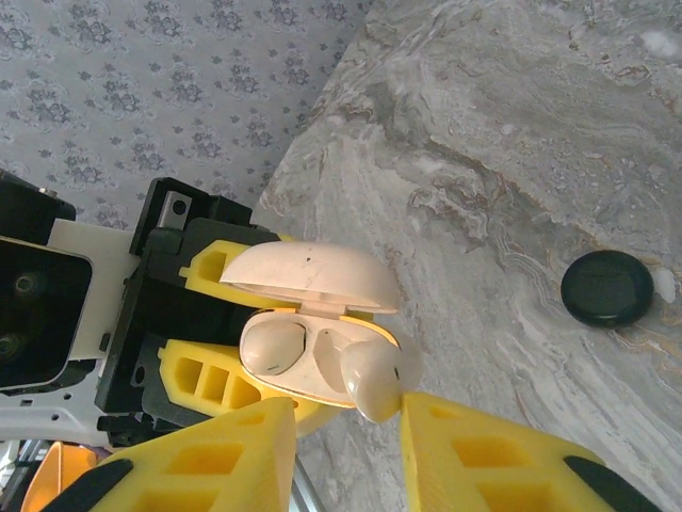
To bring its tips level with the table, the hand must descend 22 centimetres.
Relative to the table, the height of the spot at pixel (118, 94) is 23 centimetres.
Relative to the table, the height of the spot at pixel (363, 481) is 0 centimetres.
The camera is 29 centimetres above the table.
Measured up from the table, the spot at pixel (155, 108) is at 18 centimetres.
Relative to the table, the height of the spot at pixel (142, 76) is 21 centimetres.
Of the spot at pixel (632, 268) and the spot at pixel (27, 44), the spot at pixel (27, 44) is higher.
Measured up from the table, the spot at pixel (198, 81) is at 15 centimetres.
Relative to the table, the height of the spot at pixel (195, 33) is 18 centimetres.
